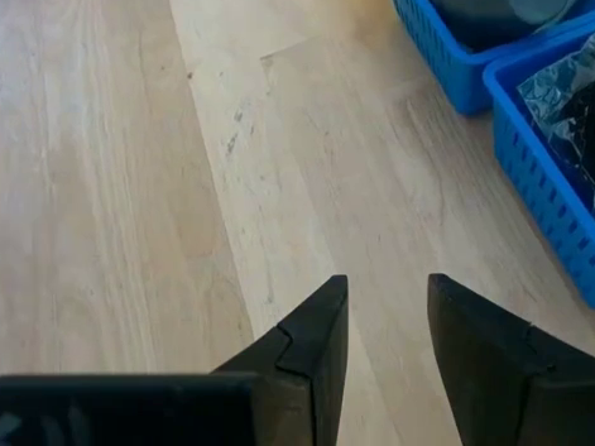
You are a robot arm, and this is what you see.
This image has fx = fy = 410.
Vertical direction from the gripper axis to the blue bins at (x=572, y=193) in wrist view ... Up
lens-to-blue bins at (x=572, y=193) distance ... 0.14 m
